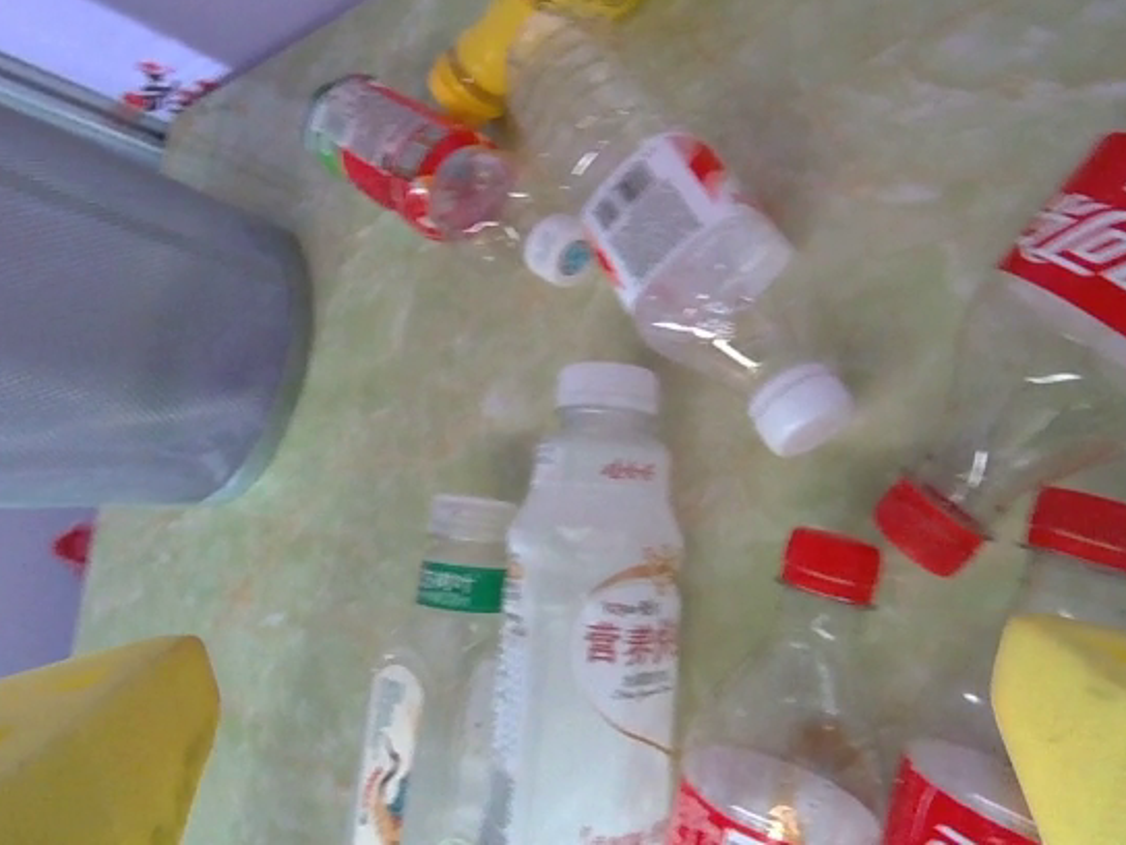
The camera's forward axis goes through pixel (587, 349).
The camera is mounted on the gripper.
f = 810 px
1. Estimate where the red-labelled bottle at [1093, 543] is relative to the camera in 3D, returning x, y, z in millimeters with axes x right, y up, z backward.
[134, -51, -211]
